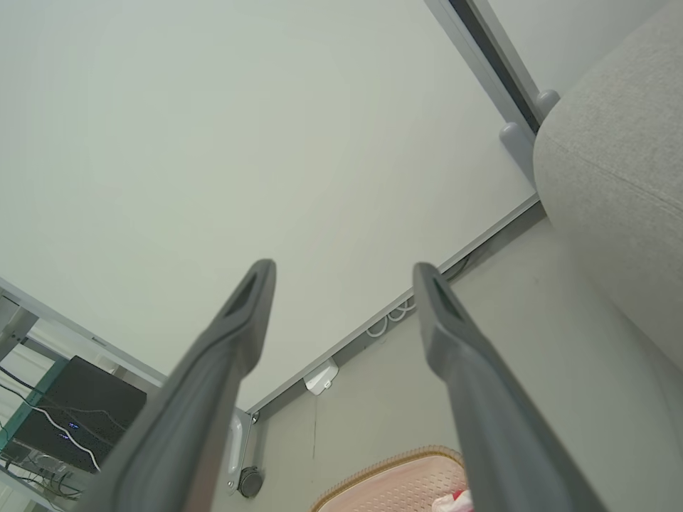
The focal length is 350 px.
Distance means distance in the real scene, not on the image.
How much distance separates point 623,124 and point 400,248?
19.23 inches

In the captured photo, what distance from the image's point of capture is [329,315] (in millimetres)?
821

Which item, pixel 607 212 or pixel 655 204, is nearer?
pixel 655 204

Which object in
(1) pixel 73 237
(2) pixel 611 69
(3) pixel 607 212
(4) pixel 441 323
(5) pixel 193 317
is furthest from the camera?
(5) pixel 193 317

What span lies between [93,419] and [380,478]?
5.135 feet

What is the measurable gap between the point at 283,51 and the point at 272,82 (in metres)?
0.05

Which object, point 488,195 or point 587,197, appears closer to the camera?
point 587,197

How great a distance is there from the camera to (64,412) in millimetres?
1386

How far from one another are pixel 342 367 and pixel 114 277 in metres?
0.58

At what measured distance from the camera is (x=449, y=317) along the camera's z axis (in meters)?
0.08

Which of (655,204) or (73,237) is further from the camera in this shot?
(73,237)

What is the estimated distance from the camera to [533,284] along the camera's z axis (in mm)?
665

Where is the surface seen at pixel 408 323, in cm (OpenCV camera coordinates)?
(16.3, 16.7, 85.4)

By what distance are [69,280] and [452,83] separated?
0.86 m

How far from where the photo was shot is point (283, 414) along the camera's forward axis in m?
0.98

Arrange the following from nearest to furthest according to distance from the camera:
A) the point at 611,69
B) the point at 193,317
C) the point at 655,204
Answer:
the point at 655,204
the point at 611,69
the point at 193,317

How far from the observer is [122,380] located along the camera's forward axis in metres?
1.83

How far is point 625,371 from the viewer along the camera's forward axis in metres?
0.46

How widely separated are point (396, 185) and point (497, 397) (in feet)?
2.08

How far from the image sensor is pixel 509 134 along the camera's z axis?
2.073 ft

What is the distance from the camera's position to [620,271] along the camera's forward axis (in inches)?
11.80

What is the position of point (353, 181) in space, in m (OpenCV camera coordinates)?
(0.021, -0.142, 0.664)

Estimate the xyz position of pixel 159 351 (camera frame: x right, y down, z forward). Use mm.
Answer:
(-445, 234, 845)
